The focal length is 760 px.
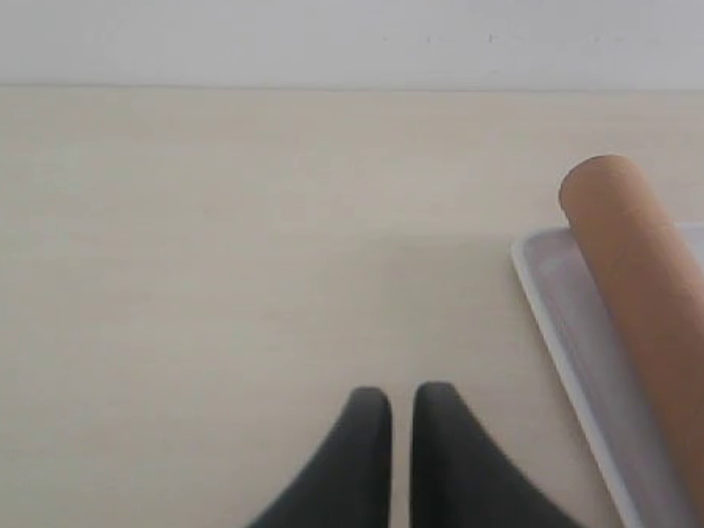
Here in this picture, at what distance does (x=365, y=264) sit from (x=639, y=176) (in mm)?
164

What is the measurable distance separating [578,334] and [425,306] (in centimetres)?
8.4

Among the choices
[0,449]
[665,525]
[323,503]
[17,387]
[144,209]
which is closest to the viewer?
[323,503]

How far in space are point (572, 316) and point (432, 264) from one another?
0.089 meters

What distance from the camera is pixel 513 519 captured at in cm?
7.6

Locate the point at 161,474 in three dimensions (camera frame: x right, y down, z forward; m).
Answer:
(-0.081, 0.089, 0.333)

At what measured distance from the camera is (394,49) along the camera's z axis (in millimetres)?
646

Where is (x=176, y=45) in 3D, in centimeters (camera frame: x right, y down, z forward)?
(-14.3, -17.9, 64.4)

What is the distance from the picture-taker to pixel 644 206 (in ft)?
1.299

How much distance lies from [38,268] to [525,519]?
0.429 meters

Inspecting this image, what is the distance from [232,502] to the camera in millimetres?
320

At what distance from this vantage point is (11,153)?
0.571 meters

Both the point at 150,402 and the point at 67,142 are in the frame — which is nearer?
the point at 150,402

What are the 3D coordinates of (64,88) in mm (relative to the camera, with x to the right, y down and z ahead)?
(-241, -148, 669)

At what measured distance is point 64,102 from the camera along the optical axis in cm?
64.5

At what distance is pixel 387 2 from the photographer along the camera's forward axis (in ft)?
2.039

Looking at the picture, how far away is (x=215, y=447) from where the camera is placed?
345 mm

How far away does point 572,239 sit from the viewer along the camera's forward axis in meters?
0.466

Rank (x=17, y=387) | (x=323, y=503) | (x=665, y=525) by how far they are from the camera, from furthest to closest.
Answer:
(x=17, y=387)
(x=665, y=525)
(x=323, y=503)

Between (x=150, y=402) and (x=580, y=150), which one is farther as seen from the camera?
(x=580, y=150)

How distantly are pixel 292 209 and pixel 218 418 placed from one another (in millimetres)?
186

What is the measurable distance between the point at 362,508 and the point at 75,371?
1.104 feet

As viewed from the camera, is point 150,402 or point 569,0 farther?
point 569,0
